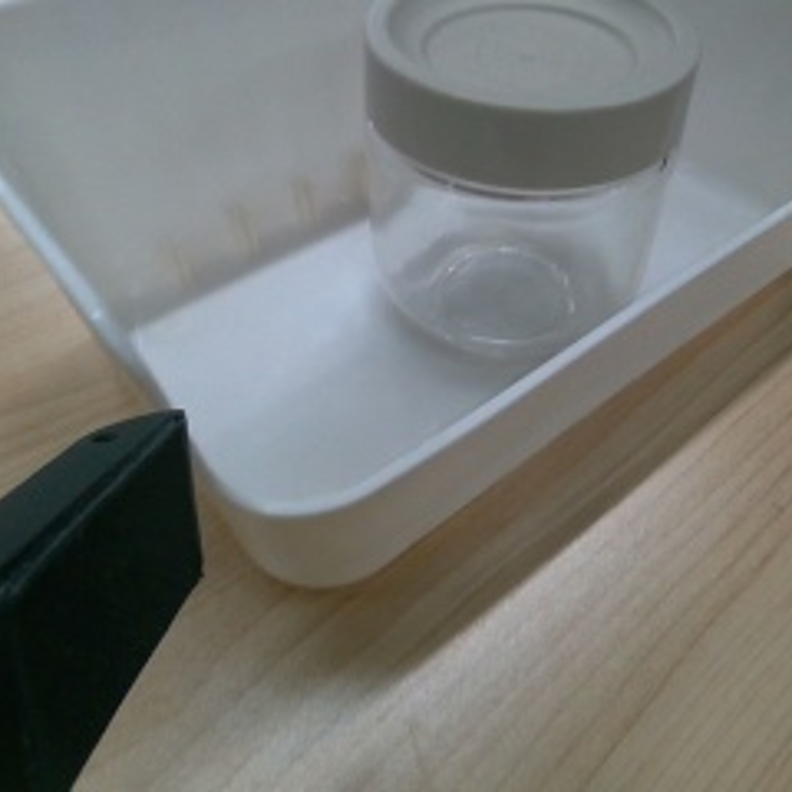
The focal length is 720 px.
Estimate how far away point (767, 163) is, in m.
0.255
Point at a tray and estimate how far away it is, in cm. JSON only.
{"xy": [150, 123], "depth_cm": 20.2}
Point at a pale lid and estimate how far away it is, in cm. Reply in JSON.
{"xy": [529, 90], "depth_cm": 15.2}
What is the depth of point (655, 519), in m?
0.189
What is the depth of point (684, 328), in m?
0.200
